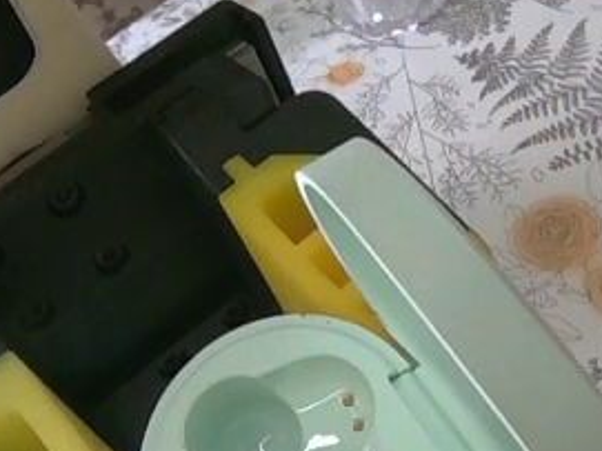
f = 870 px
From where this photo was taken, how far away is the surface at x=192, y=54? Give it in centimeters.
16.4 centimeters
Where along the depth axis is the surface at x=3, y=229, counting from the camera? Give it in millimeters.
146 millimeters
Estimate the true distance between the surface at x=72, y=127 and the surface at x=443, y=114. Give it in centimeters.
31.3 centimeters
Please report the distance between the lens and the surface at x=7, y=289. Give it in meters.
0.149 meters
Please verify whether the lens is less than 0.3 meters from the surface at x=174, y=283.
yes
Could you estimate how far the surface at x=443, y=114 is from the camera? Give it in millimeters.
450 millimeters
